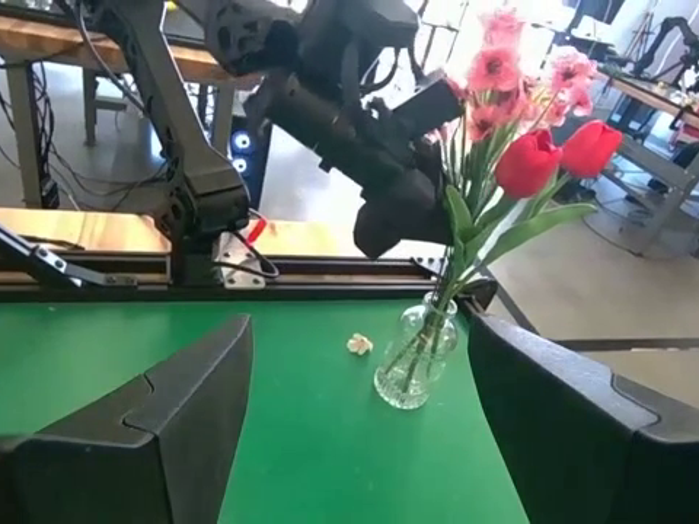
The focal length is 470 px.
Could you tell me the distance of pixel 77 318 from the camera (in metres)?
0.50

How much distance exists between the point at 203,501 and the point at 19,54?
1.58 m

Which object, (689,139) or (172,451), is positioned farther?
(689,139)

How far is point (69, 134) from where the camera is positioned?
2410 mm

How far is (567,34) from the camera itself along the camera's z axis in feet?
11.93

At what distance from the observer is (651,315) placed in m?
2.53

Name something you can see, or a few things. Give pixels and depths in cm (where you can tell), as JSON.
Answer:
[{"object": "small pale scrap", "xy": [360, 345], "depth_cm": 56.9}, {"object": "clear vase", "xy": [415, 357]}]

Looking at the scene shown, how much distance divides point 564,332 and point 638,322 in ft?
1.74

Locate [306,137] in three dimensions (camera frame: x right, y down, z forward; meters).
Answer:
(-0.034, -0.097, 0.367)

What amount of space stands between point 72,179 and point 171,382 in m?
2.40

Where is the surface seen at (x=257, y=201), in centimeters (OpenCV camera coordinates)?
(-43.4, -28.2, 218.9)

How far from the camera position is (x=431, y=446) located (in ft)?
1.59

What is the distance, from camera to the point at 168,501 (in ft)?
0.19

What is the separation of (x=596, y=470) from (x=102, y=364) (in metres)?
0.49

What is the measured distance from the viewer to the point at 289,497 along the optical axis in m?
0.40

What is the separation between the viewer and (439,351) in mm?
478

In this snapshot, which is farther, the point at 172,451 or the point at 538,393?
the point at 538,393
